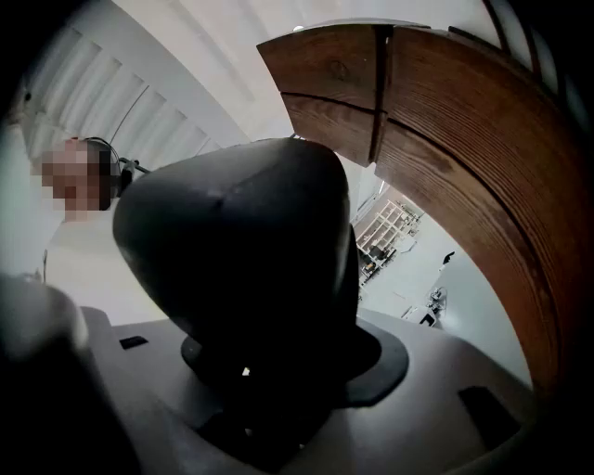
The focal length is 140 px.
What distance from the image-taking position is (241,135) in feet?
3.60

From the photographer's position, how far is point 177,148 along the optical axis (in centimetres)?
92.3

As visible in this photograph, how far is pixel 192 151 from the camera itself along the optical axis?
1.05 m

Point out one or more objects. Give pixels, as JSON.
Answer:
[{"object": "black nozzle", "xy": [240, 250]}]

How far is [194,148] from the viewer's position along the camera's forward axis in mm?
1042
